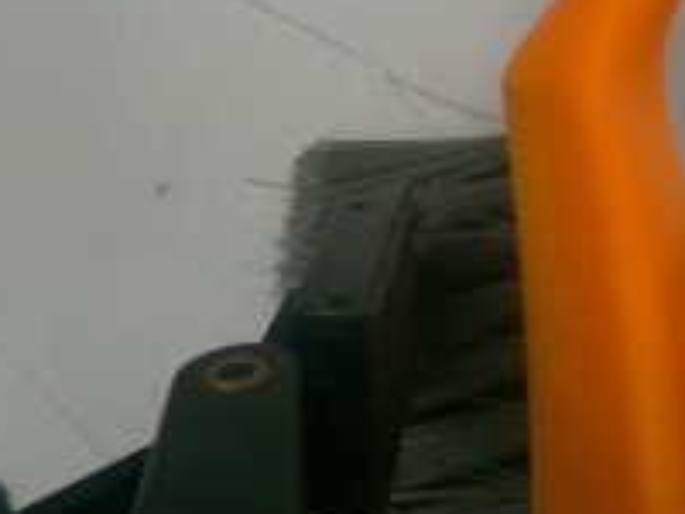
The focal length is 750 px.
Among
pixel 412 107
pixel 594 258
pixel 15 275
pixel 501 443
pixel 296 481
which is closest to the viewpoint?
pixel 296 481

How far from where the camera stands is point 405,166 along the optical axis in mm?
141

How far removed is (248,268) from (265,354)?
80mm

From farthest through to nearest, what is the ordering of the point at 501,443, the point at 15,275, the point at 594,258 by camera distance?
the point at 15,275, the point at 501,443, the point at 594,258

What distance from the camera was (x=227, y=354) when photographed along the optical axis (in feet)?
0.249

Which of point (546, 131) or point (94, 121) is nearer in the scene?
point (546, 131)

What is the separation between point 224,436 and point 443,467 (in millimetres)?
51

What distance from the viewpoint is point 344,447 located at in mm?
76

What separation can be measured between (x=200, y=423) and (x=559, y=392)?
0.121 ft

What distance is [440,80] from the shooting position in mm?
154

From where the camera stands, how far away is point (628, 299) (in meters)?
0.078

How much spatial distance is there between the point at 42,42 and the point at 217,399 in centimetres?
15.8

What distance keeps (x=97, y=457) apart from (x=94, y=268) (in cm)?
3.9

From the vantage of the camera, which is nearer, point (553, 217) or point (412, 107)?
point (553, 217)

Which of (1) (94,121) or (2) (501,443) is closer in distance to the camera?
(2) (501,443)

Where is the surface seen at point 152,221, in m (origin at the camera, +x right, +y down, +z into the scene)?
(-0.039, -0.008, 0.166)

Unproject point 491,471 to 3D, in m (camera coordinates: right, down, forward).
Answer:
(0.021, 0.030, 0.104)

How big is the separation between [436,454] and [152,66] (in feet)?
0.390

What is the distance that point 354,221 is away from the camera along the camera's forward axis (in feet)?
0.306

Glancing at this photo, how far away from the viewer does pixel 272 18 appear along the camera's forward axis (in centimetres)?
17.5

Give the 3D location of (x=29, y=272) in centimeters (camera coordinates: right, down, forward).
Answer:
(-6.5, 0.3, 17.3)

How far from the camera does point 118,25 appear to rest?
192 millimetres

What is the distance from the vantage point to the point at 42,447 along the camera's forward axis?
0.512 ft
